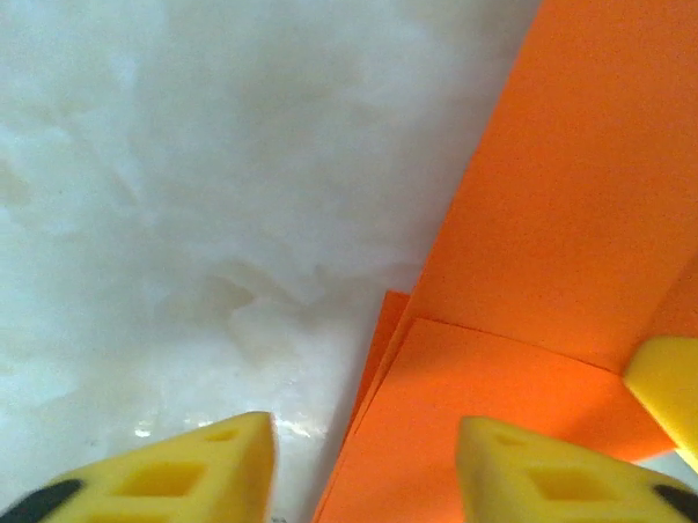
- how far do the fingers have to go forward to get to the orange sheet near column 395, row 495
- 2 centimetres
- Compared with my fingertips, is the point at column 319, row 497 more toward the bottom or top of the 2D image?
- bottom
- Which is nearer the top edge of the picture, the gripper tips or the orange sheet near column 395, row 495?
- the gripper tips
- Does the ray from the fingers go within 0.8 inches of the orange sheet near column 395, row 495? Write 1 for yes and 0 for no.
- 0
